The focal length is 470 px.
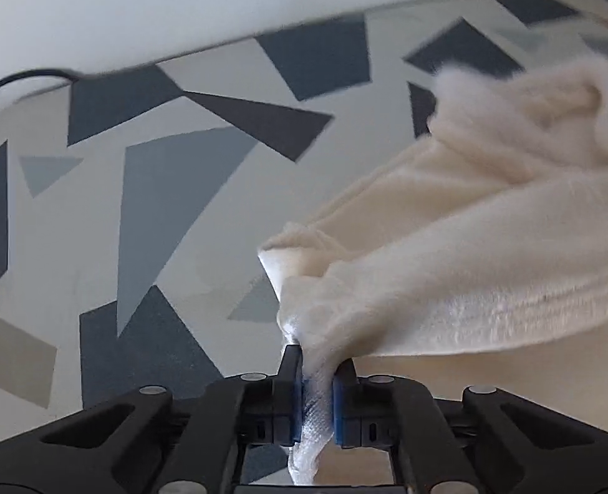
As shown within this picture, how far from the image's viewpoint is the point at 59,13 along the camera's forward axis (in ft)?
1.092

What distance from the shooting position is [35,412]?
9.01 inches

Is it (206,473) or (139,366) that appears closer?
(206,473)

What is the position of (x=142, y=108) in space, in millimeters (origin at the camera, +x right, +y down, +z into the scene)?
(-137, -117, 366)

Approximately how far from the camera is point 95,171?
1.093 feet

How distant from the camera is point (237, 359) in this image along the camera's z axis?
23.8 cm

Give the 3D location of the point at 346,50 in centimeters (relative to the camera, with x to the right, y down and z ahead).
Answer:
(3.7, -17.4, 38.5)

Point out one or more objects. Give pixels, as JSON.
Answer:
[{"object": "cream fleece garment", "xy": [534, 242]}]

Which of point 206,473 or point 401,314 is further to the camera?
point 401,314

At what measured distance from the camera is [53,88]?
38.1cm

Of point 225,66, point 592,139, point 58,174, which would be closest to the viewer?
point 592,139

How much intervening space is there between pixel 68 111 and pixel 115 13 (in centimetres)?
9.8

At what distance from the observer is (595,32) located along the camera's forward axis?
1.302 ft

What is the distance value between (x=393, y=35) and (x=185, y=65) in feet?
0.637

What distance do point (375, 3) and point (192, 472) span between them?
474 mm

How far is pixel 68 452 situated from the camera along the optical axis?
2.62 inches

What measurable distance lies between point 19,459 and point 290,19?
44.3 cm

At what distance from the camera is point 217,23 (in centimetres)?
39.8
